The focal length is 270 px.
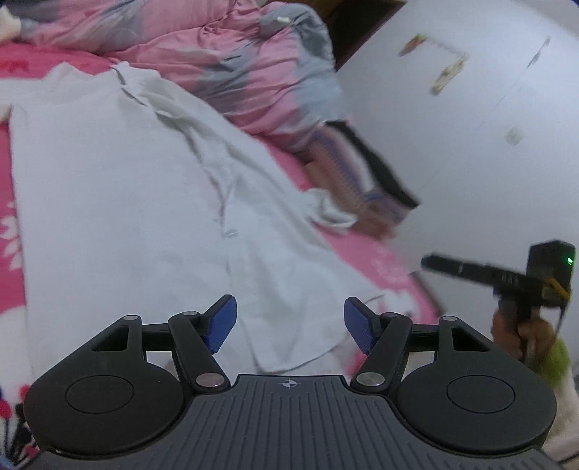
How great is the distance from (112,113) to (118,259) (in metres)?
0.253

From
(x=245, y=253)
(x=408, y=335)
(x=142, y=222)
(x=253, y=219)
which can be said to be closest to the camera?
(x=408, y=335)

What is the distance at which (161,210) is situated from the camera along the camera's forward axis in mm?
231

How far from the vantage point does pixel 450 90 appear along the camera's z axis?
51.06 inches

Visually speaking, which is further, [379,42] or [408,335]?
[379,42]

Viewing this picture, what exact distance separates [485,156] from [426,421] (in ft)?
5.225

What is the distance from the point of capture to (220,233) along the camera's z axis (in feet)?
0.876

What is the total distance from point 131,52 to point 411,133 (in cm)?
153.1

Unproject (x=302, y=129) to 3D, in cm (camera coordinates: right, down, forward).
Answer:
(2.9, -29.7, 70.8)

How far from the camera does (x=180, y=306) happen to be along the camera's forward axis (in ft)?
0.570

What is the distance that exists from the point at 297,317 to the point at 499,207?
4.545 ft

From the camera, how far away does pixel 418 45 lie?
1438mm

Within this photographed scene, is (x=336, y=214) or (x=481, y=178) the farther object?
(x=481, y=178)

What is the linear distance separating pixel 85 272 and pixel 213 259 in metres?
0.116

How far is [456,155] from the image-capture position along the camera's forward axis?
4.179 feet

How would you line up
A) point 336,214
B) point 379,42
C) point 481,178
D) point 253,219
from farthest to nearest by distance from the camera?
point 379,42, point 481,178, point 336,214, point 253,219

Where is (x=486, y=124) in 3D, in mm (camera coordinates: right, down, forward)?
(1109, -640, 1146)

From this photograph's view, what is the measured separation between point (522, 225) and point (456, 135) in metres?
0.635

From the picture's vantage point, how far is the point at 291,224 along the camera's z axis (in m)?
0.369

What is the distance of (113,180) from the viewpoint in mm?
209

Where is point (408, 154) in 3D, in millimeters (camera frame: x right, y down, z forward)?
(702, -493, 1474)

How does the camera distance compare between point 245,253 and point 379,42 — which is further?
point 379,42

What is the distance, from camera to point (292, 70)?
2.155 ft
